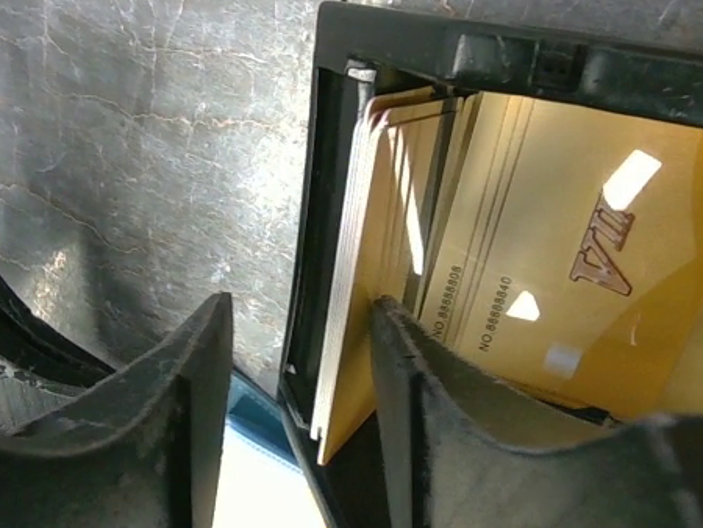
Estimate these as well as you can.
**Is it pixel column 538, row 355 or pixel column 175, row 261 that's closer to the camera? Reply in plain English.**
I'd say pixel column 538, row 355.

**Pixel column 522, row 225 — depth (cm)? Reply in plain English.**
16.1 centimeters.

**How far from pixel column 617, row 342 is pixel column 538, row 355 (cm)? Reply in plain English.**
They're about 2.0 centimeters apart.

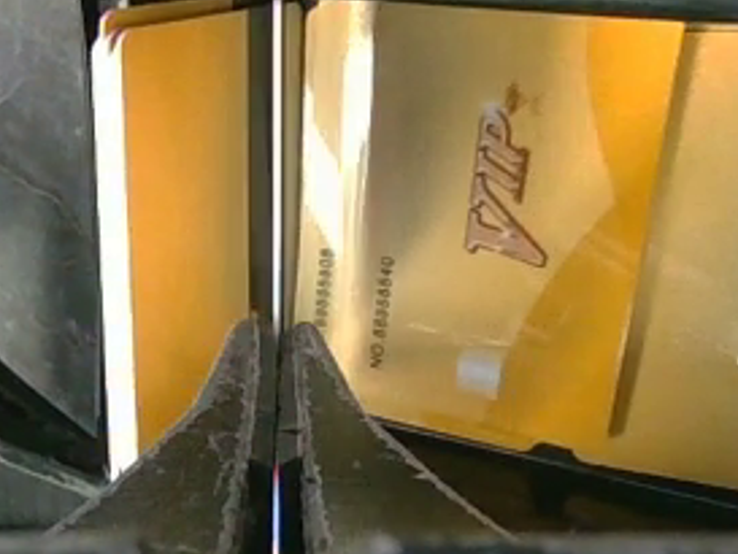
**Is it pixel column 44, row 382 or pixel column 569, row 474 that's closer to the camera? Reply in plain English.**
I'd say pixel column 569, row 474.

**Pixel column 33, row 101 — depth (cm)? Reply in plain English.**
24.7 centimeters.

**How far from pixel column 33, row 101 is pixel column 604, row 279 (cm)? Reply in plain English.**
They're about 13.9 centimeters apart.

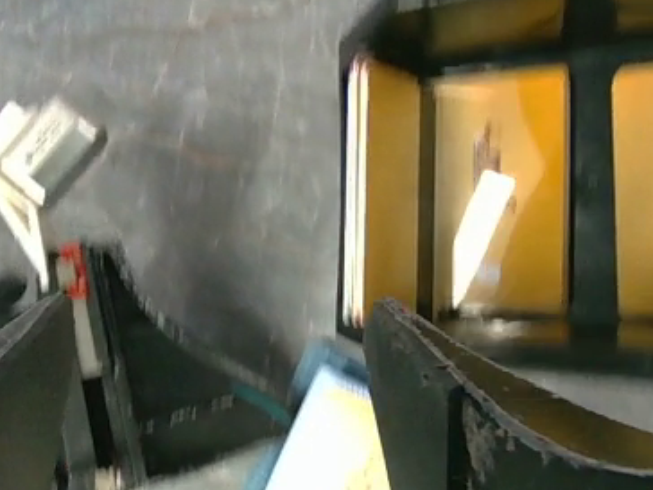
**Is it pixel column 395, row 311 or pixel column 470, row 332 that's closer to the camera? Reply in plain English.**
I'd say pixel column 395, row 311.

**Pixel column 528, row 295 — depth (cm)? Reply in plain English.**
28.3 centimeters.

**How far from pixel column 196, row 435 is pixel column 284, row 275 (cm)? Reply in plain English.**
They're about 8.4 centimeters apart.

